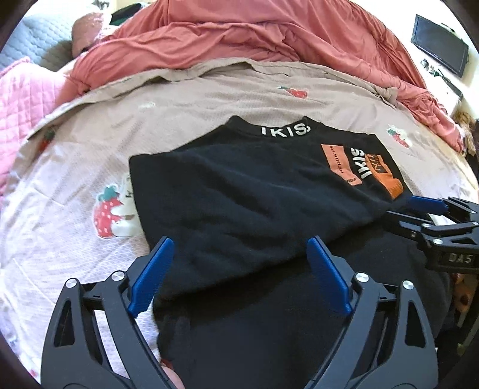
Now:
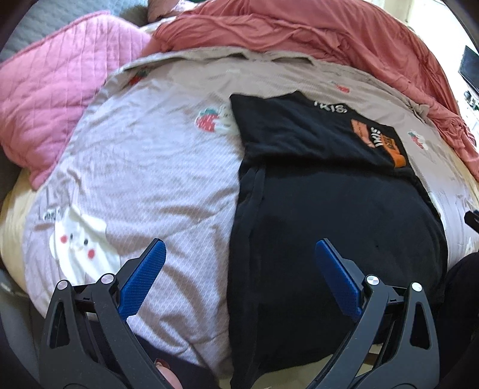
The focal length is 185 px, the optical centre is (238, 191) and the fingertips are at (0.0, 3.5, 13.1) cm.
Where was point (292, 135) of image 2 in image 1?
[224, 230]
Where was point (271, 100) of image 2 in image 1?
[189, 152]
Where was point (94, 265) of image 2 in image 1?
out of view
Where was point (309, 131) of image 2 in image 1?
[255, 209]
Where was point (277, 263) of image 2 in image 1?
out of view
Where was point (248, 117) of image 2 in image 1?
[153, 201]
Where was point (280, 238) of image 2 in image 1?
out of view
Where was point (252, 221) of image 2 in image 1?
out of view
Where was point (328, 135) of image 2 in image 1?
[291, 200]
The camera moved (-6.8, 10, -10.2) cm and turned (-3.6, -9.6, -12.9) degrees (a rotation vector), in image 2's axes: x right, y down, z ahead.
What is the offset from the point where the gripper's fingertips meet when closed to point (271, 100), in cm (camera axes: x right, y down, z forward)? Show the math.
In image 1: (189, 152)
Lens distortion: too large to triangulate
Depth by eye ≈ 29.1 cm
Right of the camera ≈ 5.8 cm
Down from the camera ≈ -15.9 cm
From the fingertips = (right, down, depth) - fingertips = (5.8, -15.9, 29.1) - (0.0, 3.5, 13.1) = (5.8, -19.4, 16.0) cm
If I closed now, would that point be between the fingertips? no
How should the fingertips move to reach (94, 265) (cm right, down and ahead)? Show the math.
In image 1: out of view, so can't triangulate
Depth by eye ≈ 14.4 cm
Right of the camera ≈ -15.9 cm
Down from the camera ≈ 8.1 cm
From the fingertips = (right, down, depth) - fingertips = (-15.9, 8.1, 14.4) - (0.0, 3.5, 13.1) = (-15.9, 4.6, 1.3) cm
If I closed now, would that point be between the fingertips? no
